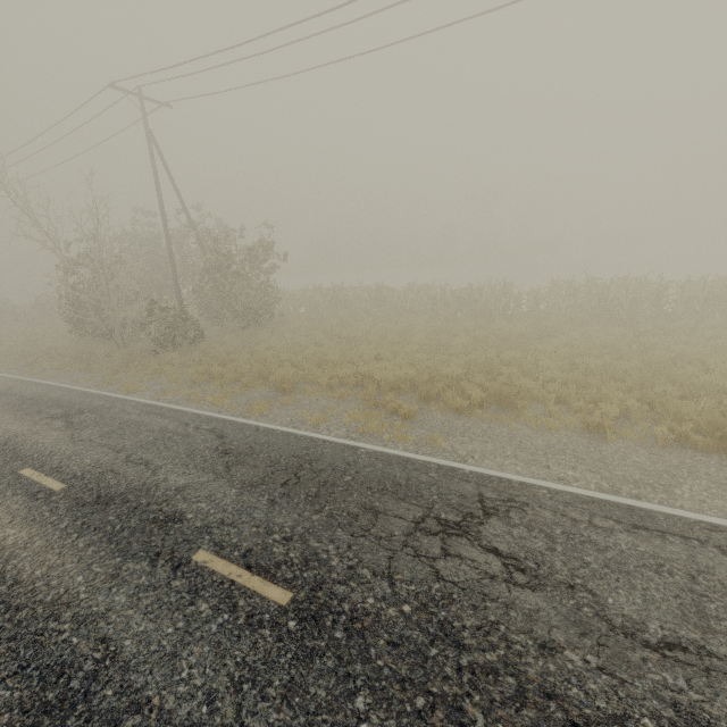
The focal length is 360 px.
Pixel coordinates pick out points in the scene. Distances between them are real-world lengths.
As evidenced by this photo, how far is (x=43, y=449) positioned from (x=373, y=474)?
8344 millimetres

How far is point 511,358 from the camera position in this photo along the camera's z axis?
472 inches

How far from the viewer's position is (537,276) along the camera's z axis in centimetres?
3247

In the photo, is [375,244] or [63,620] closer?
[63,620]

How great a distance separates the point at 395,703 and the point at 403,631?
671 millimetres

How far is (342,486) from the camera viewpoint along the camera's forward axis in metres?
6.55

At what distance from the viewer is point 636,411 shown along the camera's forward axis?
8.13 meters

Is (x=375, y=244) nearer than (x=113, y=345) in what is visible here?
No

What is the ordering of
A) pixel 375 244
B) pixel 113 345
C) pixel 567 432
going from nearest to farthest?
pixel 567 432 → pixel 113 345 → pixel 375 244

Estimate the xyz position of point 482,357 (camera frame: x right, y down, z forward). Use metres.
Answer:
(4.08, -0.21, 12.51)

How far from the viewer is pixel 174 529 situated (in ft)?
19.2

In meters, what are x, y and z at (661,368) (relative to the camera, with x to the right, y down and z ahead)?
(8.34, 0.14, 10.16)

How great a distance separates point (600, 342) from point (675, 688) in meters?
11.5

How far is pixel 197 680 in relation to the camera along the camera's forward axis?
3.76m

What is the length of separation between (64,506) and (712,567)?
1007 cm

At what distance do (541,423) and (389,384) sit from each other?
425 centimetres

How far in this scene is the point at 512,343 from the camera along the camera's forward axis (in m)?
13.2

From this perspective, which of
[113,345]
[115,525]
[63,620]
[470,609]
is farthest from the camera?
[113,345]

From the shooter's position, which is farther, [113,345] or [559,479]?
[113,345]

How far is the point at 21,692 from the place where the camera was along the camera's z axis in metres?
3.85

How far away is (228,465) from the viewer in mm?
7559
